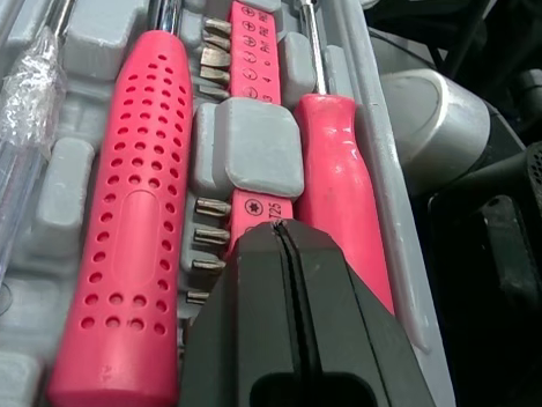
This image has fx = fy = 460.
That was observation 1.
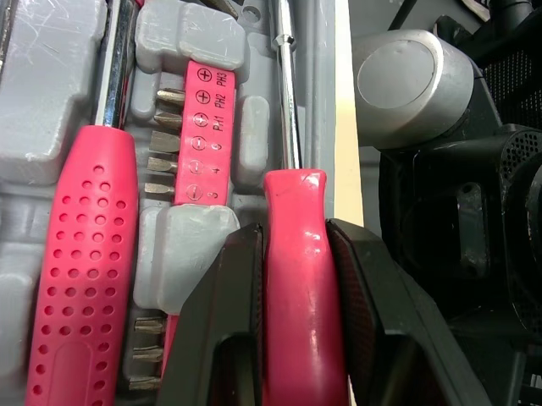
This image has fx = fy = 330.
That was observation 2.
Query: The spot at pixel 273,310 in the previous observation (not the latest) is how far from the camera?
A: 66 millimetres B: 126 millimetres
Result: A
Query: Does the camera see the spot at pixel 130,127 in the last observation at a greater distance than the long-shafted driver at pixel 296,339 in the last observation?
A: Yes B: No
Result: A
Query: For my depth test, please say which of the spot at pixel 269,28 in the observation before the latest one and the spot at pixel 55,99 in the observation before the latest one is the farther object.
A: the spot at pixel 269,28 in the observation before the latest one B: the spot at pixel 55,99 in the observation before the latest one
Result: A
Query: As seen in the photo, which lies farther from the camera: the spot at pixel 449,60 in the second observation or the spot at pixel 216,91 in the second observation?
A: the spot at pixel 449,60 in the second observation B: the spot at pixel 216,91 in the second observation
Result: A
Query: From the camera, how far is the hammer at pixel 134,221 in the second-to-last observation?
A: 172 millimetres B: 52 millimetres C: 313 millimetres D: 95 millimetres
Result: D
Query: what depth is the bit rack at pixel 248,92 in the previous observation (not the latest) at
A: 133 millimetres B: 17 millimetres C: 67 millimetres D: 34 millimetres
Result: A
